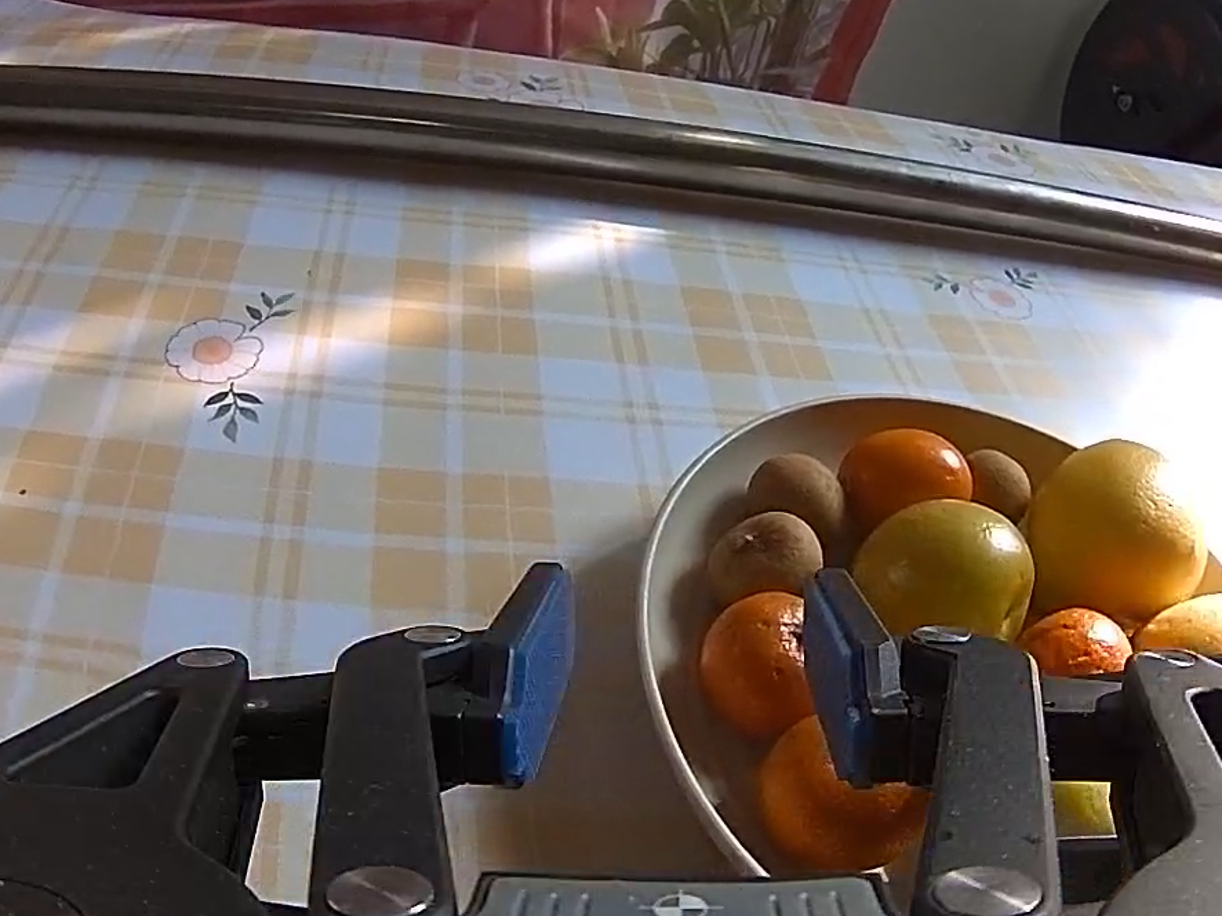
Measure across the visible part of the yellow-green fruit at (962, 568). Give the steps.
Real span ≈ 4.5 cm
Endpoints: (851, 565), (1032, 570)
Span in the image = √((1032 − 851)² + (570 − 565)²) = 181 px
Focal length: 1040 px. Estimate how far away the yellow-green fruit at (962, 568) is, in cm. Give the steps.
Distance from the camera = focal length × real span ÷ span in the image = 1040 × 4.5 ÷ 181 = 25.9 cm
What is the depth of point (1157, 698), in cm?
8.6
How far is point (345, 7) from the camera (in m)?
0.680
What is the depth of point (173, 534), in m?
0.241
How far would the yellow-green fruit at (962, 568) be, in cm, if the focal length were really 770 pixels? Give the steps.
Distance from the camera = focal length × real span ÷ span in the image = 770 × 4.5 ÷ 181 = 19.1 cm
